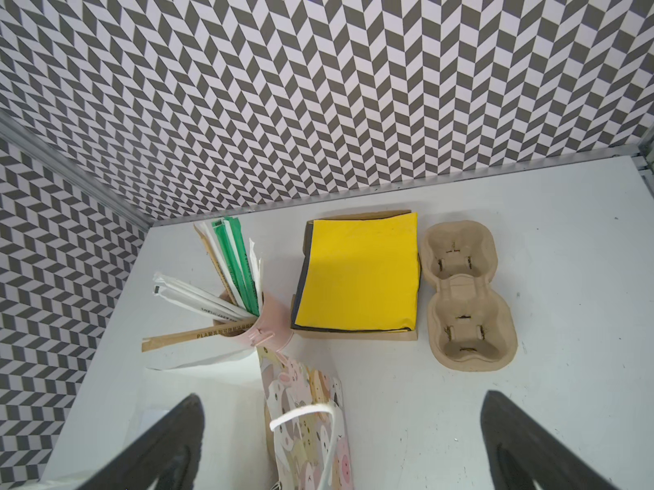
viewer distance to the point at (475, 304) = 37.7 centimetres
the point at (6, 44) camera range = 43.5 centimetres
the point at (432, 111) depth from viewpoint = 46.2 centimetres
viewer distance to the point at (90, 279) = 70.3 centimetres
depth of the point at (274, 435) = 18.3 centimetres
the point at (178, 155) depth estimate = 58.1 centimetres
